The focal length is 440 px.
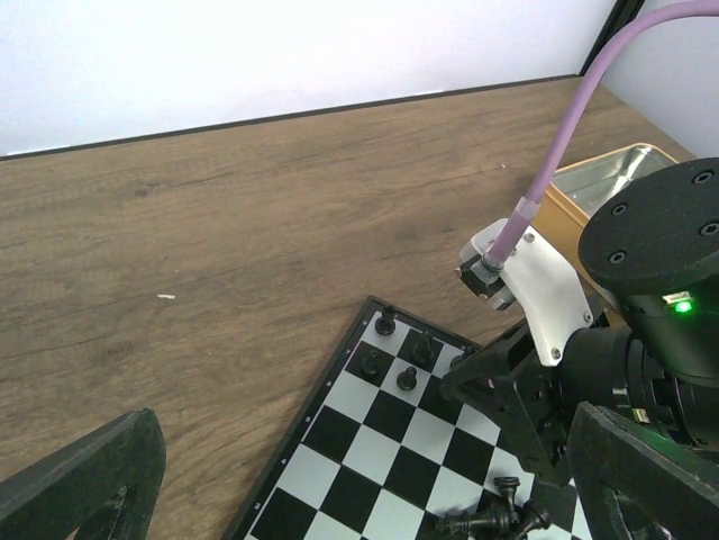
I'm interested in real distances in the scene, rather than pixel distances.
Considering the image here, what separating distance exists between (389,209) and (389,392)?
0.222m

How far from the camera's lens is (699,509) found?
2.36 inches

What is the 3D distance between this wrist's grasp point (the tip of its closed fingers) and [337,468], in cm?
23.1

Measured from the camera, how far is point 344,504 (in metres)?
0.289

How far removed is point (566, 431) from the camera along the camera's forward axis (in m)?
0.228

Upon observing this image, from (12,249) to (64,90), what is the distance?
19.4 centimetres

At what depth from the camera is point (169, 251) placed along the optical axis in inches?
16.69

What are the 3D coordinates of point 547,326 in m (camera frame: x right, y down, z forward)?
(0.095, 0.027, 0.227)

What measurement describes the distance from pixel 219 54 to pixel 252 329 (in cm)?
34.5

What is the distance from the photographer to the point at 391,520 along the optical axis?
0.938 ft

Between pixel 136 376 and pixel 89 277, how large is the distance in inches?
4.59

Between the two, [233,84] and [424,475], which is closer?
[424,475]

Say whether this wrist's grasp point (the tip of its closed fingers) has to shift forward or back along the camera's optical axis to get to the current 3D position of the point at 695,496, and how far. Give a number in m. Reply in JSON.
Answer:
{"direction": "back", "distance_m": 0.035}

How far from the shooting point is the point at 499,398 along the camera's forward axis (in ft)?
0.735

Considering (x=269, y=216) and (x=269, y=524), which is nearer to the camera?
(x=269, y=524)

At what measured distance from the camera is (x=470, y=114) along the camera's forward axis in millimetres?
636

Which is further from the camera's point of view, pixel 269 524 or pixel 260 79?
pixel 260 79

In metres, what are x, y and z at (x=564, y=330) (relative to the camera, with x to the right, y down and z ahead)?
(0.106, 0.030, 0.233)

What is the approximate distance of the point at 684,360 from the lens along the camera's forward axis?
0.496 feet

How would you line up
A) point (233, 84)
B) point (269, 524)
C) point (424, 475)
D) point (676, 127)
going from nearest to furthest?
1. point (269, 524)
2. point (424, 475)
3. point (233, 84)
4. point (676, 127)

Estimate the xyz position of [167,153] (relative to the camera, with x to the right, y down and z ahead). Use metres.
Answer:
(-0.229, -0.140, 0.512)

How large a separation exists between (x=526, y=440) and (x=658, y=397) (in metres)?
0.064

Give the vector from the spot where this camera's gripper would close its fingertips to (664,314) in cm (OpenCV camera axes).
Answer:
(9.7, -2.2, 4.6)

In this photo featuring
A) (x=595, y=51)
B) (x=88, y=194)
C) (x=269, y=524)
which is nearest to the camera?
(x=269, y=524)

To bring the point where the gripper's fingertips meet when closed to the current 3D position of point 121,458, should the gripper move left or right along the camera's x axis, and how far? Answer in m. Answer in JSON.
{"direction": "left", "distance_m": 0.045}

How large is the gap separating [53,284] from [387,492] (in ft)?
1.101

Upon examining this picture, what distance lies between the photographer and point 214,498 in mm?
297
